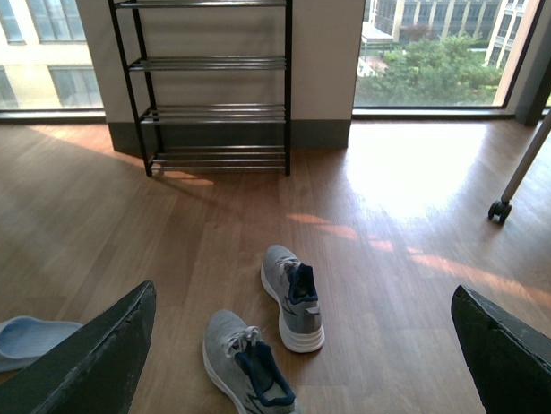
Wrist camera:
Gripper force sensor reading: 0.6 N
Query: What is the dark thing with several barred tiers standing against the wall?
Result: It is an empty metal rack with shelves.
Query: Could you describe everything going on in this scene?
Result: A pair of grey sneakers sits on a brown wood-look floor, with part of a light-coloured slipper at the left edge. Behind them, an empty dark metal rack stands against a wall between two large windows, one of which looks out on greenery and buildings. Two dark gripper fingers reach in from the lower left and right.
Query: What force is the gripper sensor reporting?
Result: 0.6 N
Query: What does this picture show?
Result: It shows a pair of grey sneakers on a wooden-looking floor in front of an empty metal rack and large windows, seen between two dark gripper fingers.
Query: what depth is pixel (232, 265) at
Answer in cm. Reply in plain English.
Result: The camera is 84.5 cm from pixel (232, 265).
